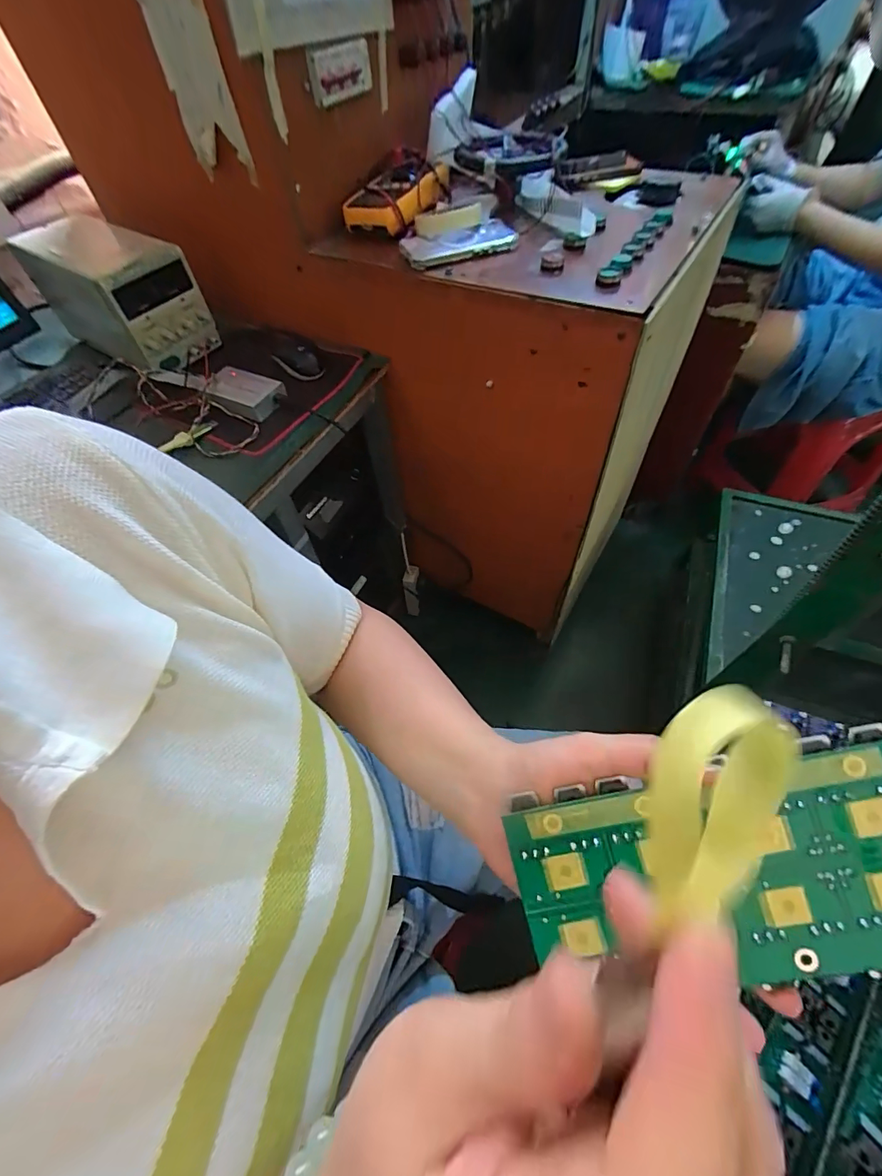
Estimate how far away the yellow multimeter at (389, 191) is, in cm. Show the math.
Edges: (362, 231), (441, 162)
Actual size ~ 15.9 cm
Size in the image = sqrt((441 - 362)**2 + (231 - 162)**2) = 105 px
Focal length ~ 450 px
Distance = focal length * actual size / size in the image = 450 * 15.9 / 105 = 68.1 cm
